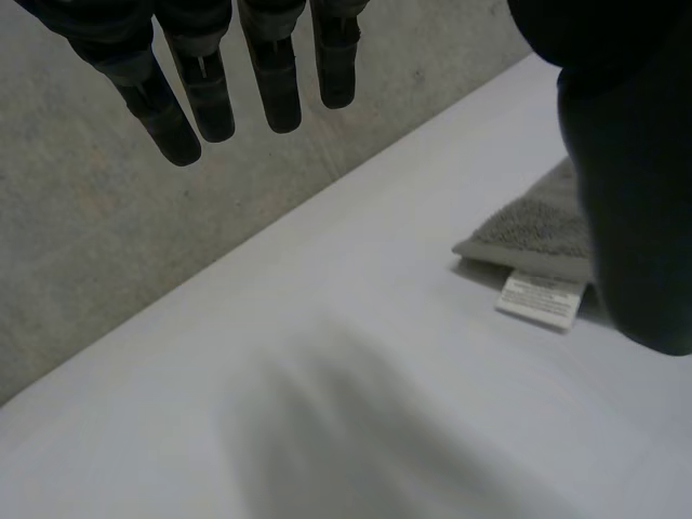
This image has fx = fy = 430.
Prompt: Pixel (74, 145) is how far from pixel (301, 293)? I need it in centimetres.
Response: ~34.3 centimetres

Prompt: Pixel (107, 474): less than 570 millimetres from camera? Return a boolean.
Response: true

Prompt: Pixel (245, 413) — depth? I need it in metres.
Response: ~0.284 metres

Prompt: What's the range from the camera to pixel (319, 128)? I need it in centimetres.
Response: ~64.2 centimetres

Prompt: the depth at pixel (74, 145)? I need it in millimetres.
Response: ~502 millimetres

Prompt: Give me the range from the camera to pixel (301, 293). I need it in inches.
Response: ~16.0 inches

